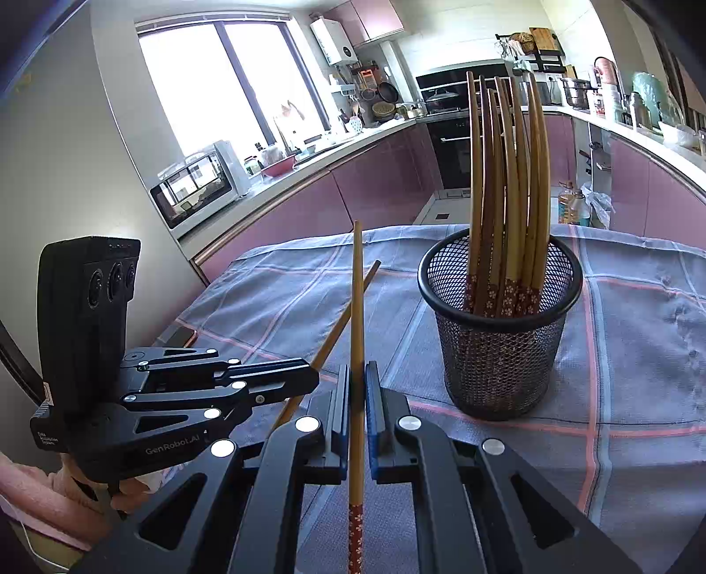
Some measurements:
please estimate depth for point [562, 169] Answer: 150.9 cm
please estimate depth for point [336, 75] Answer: 176.1 cm
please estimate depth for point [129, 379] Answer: 11.3 cm
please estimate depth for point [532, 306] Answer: 13.3 cm
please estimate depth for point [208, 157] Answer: 75.4 cm
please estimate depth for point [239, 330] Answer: 34.4 cm
